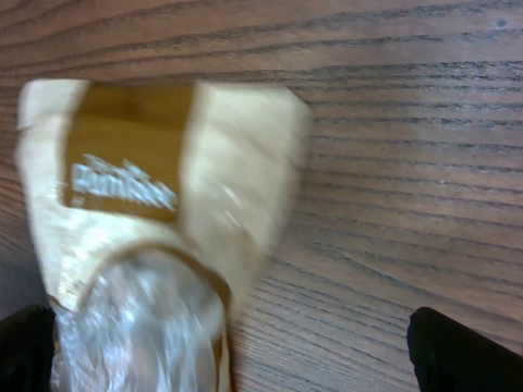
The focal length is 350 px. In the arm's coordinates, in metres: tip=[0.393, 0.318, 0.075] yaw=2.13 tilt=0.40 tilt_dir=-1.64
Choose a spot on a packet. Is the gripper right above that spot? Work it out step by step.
Packet: pixel (159, 163)
Where the gripper would land: (295, 236)
Gap right in the image ≈ -0.061 m
Gap up in the image ≈ 0.035 m
Image right, in the arm's axes = (cos(yaw), sin(yaw)) = (cos(2.13), sin(2.13)) = (-0.531, 0.848)
Image up, in the arm's axes = (-sin(yaw), cos(yaw)) = (-0.848, -0.531)
Move = gap right × image right + gap up × image up = -0.061 × (-0.531, 0.848) + 0.035 × (-0.848, -0.531) = (0.003, -0.070) m
Target = tip + move = (0.393, 0.318) + (0.003, -0.070) = (0.396, 0.248) m
Distance to move = √(0.003² + (-0.070)²) = 0.070 m
Lined up (within 0.02 m)? 0.070 ≥ 0.02, so no
